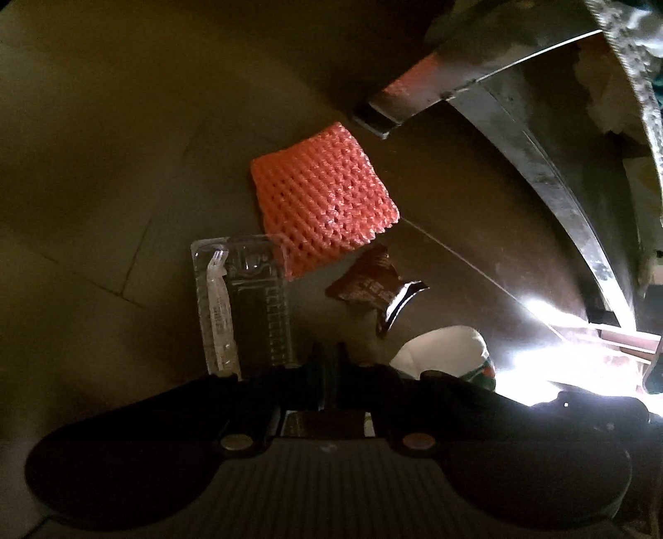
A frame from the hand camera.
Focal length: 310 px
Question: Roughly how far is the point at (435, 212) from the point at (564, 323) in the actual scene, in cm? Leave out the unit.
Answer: 35.2

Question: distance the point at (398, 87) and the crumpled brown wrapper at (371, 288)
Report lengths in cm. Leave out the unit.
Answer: 15.6

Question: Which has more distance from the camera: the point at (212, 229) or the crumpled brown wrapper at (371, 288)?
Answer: crumpled brown wrapper at (371, 288)

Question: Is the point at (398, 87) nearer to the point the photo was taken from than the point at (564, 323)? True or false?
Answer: true

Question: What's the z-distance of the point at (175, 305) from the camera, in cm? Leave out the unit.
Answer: 20.1

